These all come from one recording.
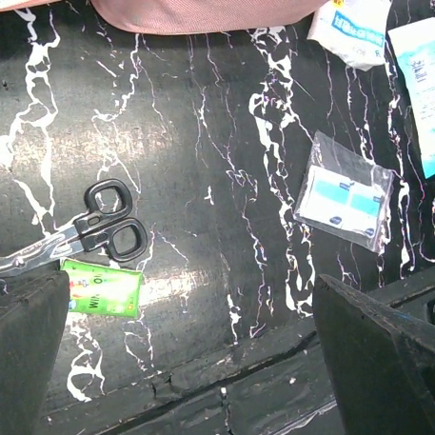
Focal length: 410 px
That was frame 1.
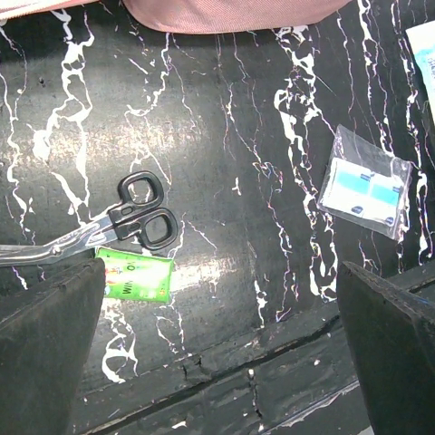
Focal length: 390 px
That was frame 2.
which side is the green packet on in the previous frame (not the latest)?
left
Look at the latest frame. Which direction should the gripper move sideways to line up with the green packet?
left
